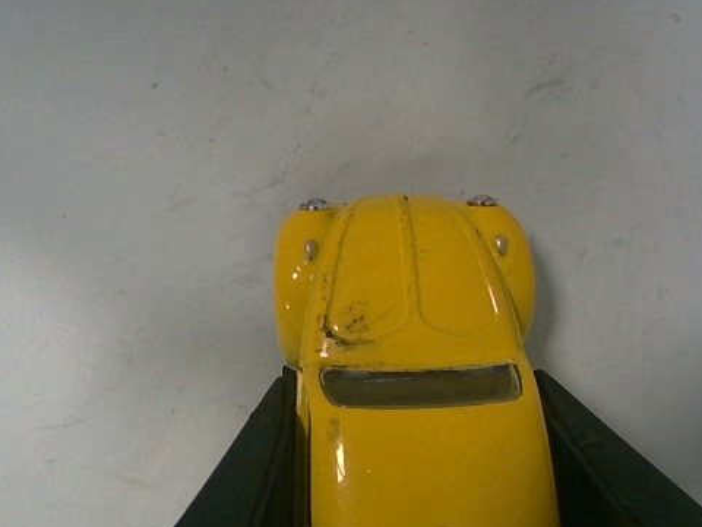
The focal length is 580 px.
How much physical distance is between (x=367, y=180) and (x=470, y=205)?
2.5 centimetres

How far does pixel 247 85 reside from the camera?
0.413ft

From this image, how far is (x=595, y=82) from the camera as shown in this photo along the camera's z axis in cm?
13.2

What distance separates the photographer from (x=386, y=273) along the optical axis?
0.307ft

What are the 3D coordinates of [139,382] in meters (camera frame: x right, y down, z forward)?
(-0.040, 0.023, 0.110)

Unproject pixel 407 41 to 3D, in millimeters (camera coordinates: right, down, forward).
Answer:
(13, -50, 131)

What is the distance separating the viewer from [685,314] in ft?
0.394

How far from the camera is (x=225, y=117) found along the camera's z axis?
12.4cm

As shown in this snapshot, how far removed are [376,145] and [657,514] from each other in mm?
84

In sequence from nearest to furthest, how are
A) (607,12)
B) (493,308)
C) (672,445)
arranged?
(493,308) → (672,445) → (607,12)

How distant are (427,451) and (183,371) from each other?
5.3 centimetres

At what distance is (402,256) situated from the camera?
9.5cm

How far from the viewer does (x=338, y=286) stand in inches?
3.64

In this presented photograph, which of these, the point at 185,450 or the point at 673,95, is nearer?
the point at 185,450

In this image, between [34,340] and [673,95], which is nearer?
[34,340]

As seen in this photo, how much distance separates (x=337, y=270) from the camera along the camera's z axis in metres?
0.094

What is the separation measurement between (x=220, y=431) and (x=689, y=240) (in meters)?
0.104

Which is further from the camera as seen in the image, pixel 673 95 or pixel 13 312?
pixel 673 95

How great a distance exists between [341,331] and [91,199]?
6.4 centimetres

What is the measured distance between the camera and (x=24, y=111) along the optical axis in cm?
12.2

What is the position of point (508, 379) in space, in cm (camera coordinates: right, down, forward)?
(2.3, 1.7, 8.7)

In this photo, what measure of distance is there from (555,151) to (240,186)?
6.8 cm

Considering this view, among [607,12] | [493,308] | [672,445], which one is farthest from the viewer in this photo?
[607,12]
